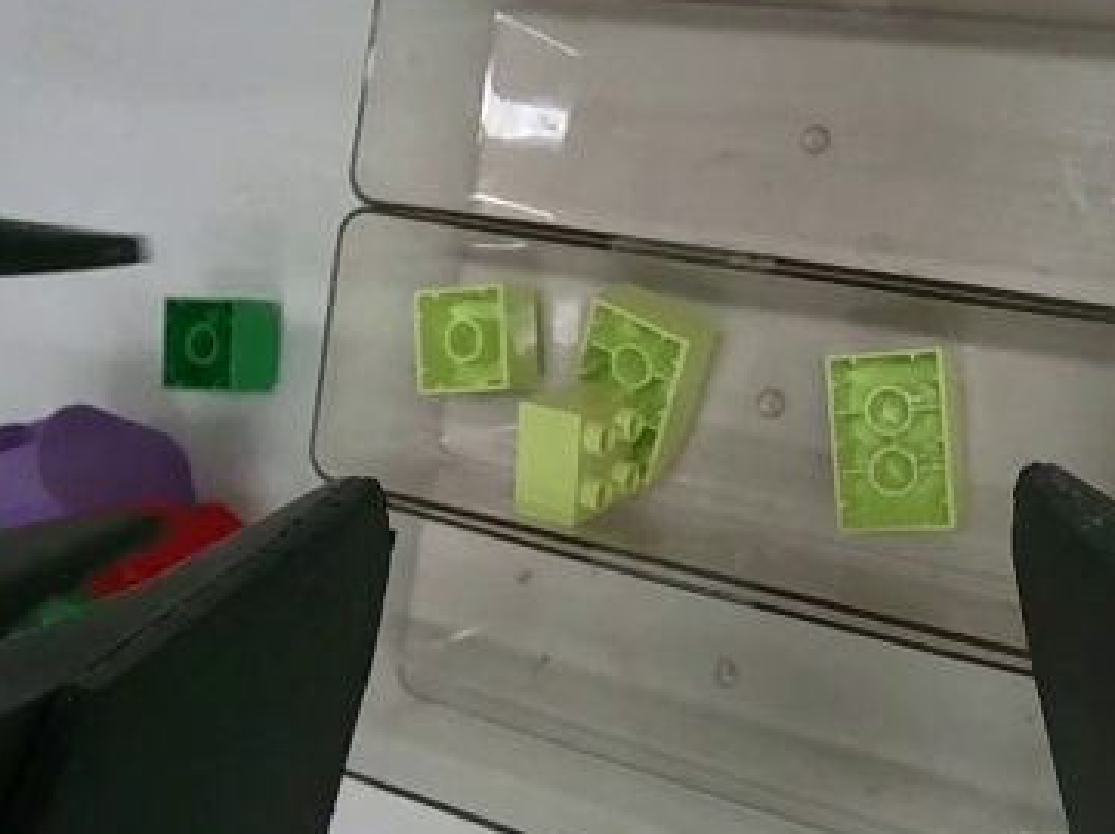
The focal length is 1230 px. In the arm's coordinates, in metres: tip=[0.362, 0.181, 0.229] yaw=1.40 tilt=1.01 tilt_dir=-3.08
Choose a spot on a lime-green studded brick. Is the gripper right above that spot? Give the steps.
Lime-green studded brick: pixel (897, 483)
Going straight down, the gripper lands at: (963, 471)
Gap right in the picture ~ -0.018 m
Gap up in the picture ~ -0.003 m
Picture right, in the arm's axes = (cos(yaw), sin(yaw)) = (cos(1.40), sin(1.40)) = (0.170, 0.985)
Picture up, in the arm's axes = (-sin(yaw), cos(yaw)) = (-0.985, 0.170)
Move = gap right * picture right + gap up * picture up = -0.018 * (0.170, 0.985) + (-0.003) * (-0.985, 0.170) = (0.000, -0.018) m
New position = tip + move = (0.362, 0.181) + (0.000, -0.018) = (0.362, 0.163) m
Length of the move = sqrt(0.000**2 + (-0.018)**2) = 0.018 m
Lined up (within 0.02 m)? 0.018 < 0.02, so yes
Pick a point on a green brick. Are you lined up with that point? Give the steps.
Green brick: pixel (223, 344)
Going straight down, the gripper lands at: (963, 471)
Gap right in the picture ~ -0.244 m
Gap up in the picture ~ 0.043 m
Picture right, in the arm's axes = (cos(yaw), sin(yaw)) = (cos(1.40), sin(1.40)) = (0.170, 0.985)
Picture up, in the arm's axes = (-sin(yaw), cos(yaw)) = (-0.985, 0.170)
Move = gap right * picture right + gap up * picture up = -0.244 * (0.170, 0.985) + 0.043 * (-0.985, 0.170) = (-0.084, -0.233) m
New position = tip + move = (0.362, 0.181) + (-0.084, -0.233) = (0.278, -0.052) m
Length of the move = sqrt((-0.084)**2 + (-0.233)**2) = 0.248 m
Lined up (within 0.02 m)? 0.248 >= 0.02, so no
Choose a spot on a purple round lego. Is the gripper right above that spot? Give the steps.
Purple round lego: pixel (78, 461)
Going straight down, the gripper lands at: (963, 471)
Gap right in the picture ~ -0.280 m
Gap up in the picture ~ 0.005 m
Picture right, in the arm's axes = (cos(yaw), sin(yaw)) = (cos(1.40), sin(1.40)) = (0.170, 0.985)
Picture up, in the arm's axes = (-sin(yaw), cos(yaw)) = (-0.985, 0.170)
Move = gap right * picture right + gap up * picture up = -0.280 * (0.170, 0.985) + 0.005 * (-0.985, 0.170) = (-0.053, -0.275) m
New position = tip + move = (0.362, 0.181) + (-0.053, -0.275) = (0.309, -0.094) m
Length of the move = sqrt((-0.053)**2 + (-0.275)**2) = 0.280 m
Lined up (within 0.02 m)? 0.280 >= 0.02, so no
